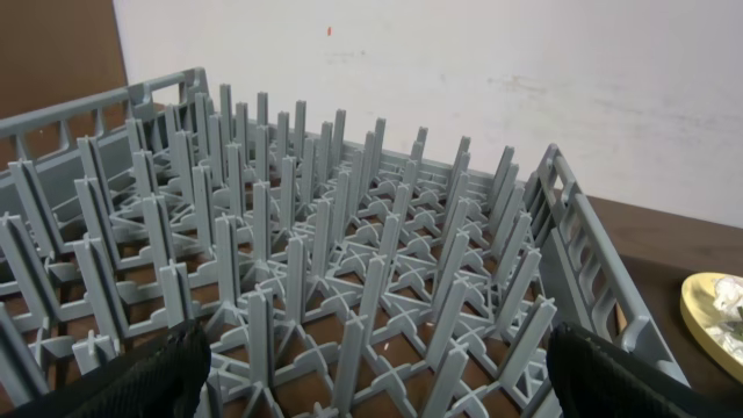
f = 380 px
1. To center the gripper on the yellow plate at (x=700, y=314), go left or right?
Looks like right.
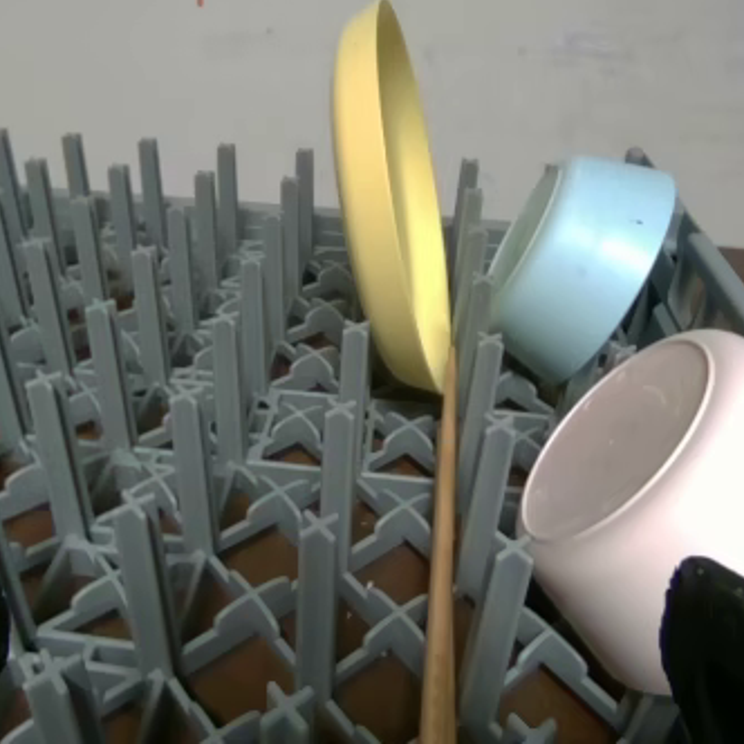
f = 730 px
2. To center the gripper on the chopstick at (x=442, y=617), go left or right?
Looks like right.
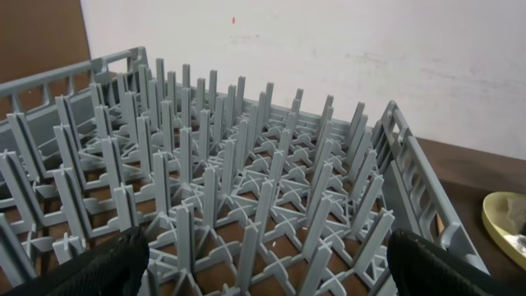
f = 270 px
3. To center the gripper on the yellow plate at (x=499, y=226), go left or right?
Looks like right.
